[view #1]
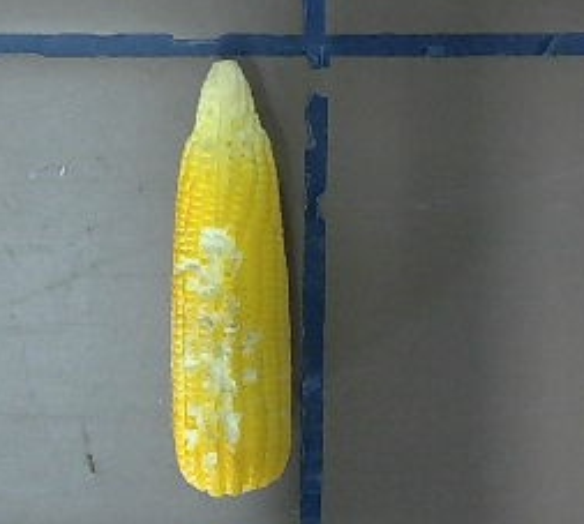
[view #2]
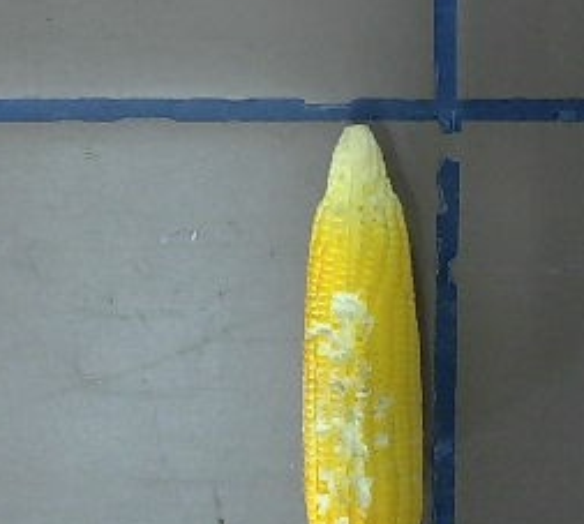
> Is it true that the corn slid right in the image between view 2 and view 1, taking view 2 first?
no
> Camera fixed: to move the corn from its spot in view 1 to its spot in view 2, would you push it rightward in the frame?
yes
